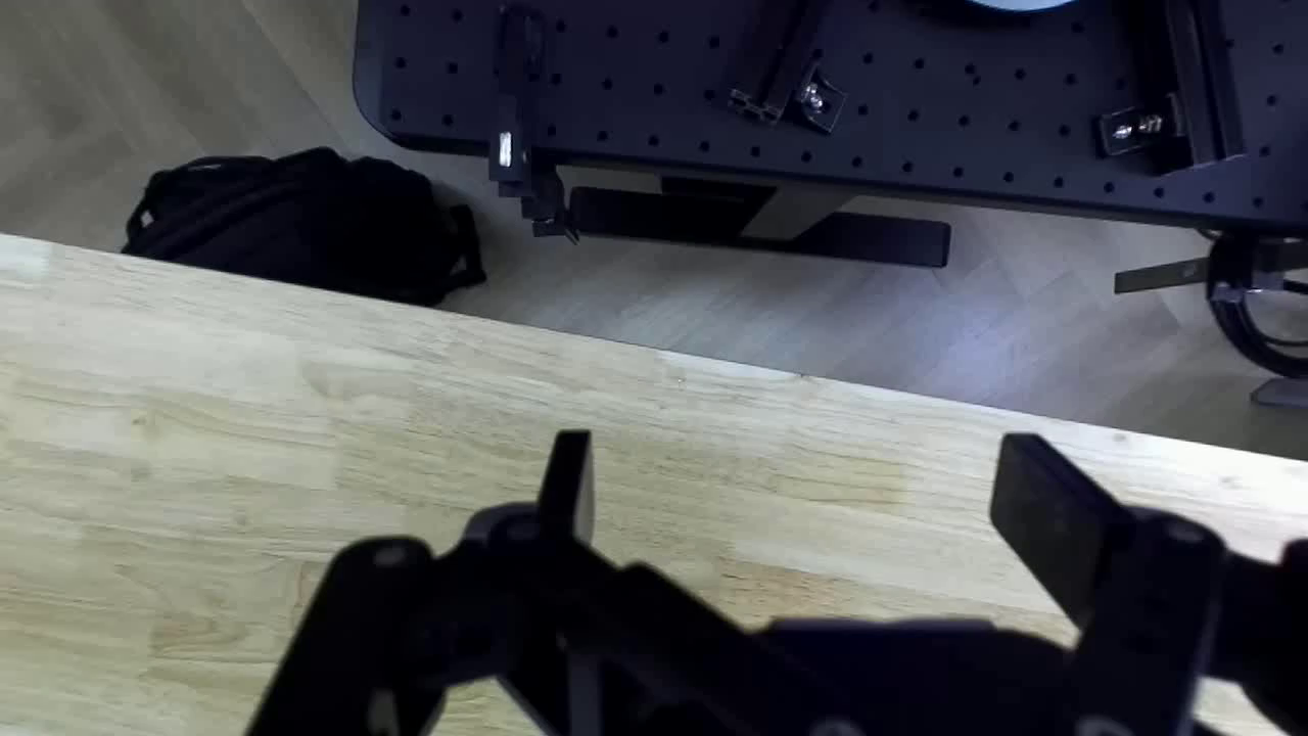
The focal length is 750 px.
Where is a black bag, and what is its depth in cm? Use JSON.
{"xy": [311, 218], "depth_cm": 83.1}
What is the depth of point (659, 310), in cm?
129.1
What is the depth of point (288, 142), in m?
1.291
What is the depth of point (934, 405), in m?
0.531
